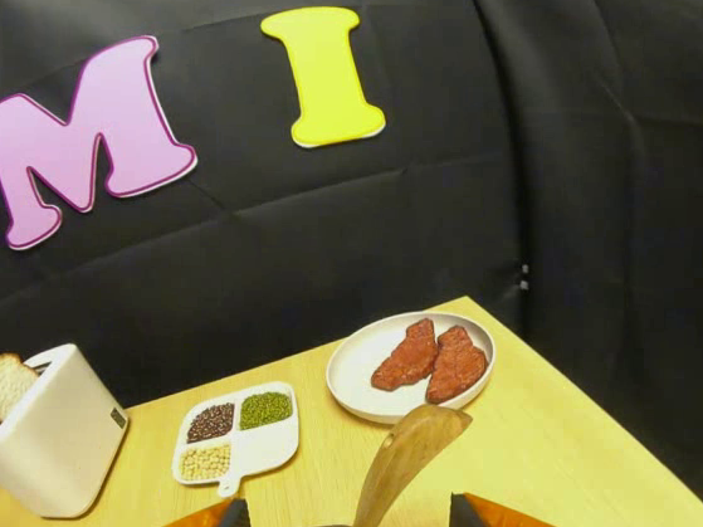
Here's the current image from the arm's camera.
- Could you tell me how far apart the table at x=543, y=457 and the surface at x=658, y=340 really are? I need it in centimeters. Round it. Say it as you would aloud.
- Fifty centimetres.
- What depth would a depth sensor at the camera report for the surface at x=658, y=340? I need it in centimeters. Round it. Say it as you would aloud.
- Fifty-nine centimetres.
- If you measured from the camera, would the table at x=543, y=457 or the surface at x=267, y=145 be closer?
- The table at x=543, y=457.
